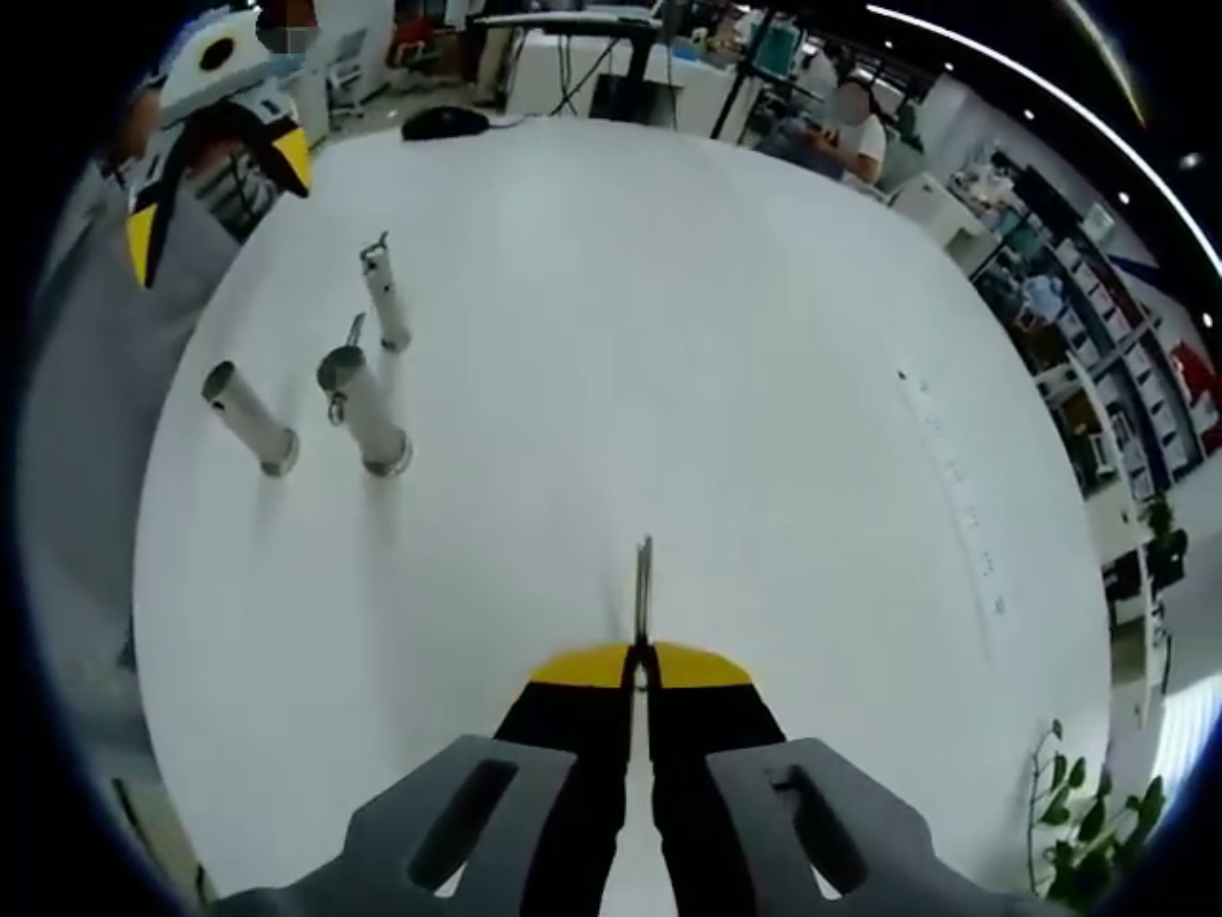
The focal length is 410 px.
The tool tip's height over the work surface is 1.2 inches.
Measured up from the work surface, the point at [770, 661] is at 0.0 inches.
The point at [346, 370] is 2.6 inches above the work surface.
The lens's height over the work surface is 6.6 inches.
